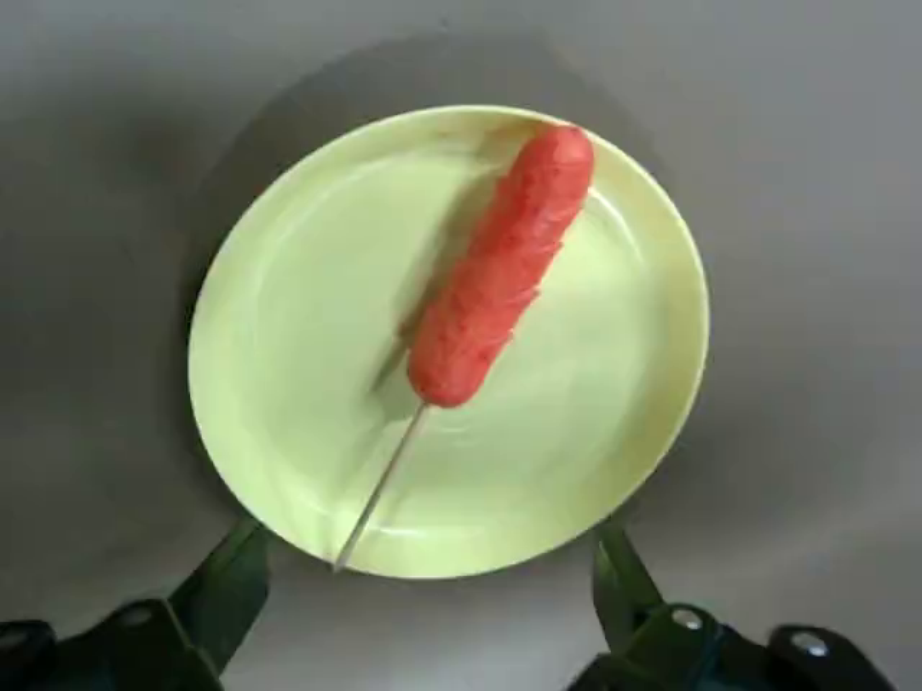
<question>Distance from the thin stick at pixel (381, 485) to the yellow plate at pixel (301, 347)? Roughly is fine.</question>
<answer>Approx. 6 cm.</answer>
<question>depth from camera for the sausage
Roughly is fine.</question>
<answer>Approx. 17 cm.</answer>
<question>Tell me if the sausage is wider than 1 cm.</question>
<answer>Yes.</answer>
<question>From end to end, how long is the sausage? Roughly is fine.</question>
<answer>Approx. 10 cm.</answer>
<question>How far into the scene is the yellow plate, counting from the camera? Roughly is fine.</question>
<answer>Approx. 19 cm.</answer>
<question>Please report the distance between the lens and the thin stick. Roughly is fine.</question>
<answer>Approx. 22 cm.</answer>
